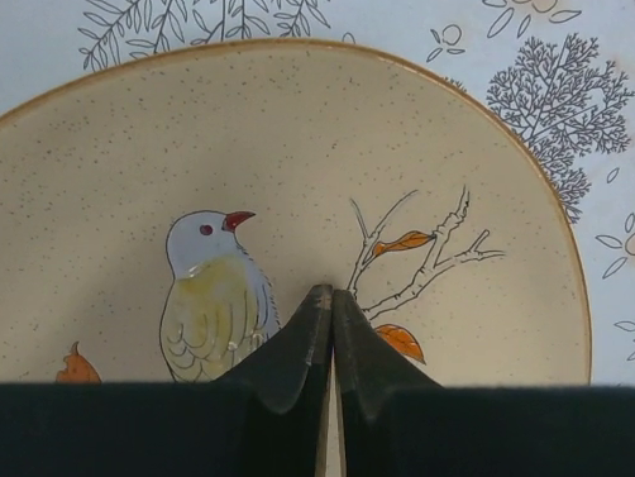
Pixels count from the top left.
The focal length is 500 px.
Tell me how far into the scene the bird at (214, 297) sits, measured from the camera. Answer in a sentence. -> Looking through the camera, the bird at (214, 297) is about 5.9 in away.
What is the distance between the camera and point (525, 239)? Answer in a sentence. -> Relative to the camera, point (525, 239) sits at a depth of 5.8 in.
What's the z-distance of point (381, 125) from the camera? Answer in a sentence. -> In this image, the depth of point (381, 125) is roughly 5.1 in.
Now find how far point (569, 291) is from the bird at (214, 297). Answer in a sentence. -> A string stretched from the bird at (214, 297) to point (569, 291) would measure 4.4 in.
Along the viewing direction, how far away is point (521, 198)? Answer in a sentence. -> The z-distance from the camera to point (521, 198) is 5.6 in.
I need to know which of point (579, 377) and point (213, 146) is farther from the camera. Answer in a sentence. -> Ranking point (579, 377) and point (213, 146) by depth, the farther comes out as point (579, 377).
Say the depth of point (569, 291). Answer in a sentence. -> The range from the camera to point (569, 291) is 6.1 in.
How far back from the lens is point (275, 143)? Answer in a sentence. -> The camera is separated from point (275, 143) by 5.1 in.
